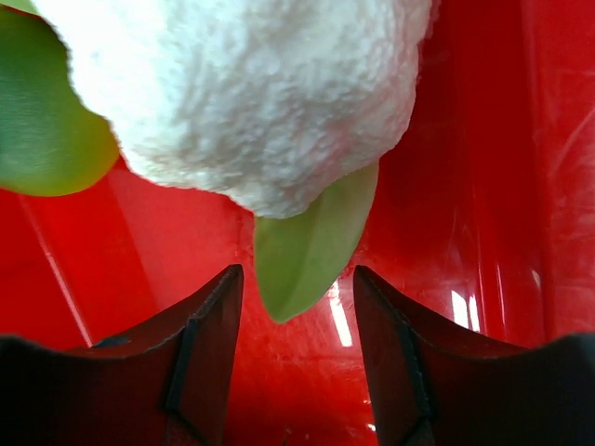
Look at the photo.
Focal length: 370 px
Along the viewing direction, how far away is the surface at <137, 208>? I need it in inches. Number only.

7.8

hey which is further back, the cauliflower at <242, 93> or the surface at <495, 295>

surface at <495, 295>

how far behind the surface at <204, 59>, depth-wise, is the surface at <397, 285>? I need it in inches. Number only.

3.5

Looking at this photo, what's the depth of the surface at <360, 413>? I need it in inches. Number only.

7.6

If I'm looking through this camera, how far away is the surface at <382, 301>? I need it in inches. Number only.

4.1

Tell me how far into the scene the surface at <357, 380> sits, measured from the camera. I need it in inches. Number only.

7.3

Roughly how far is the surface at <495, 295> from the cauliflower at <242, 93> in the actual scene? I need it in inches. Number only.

5.1

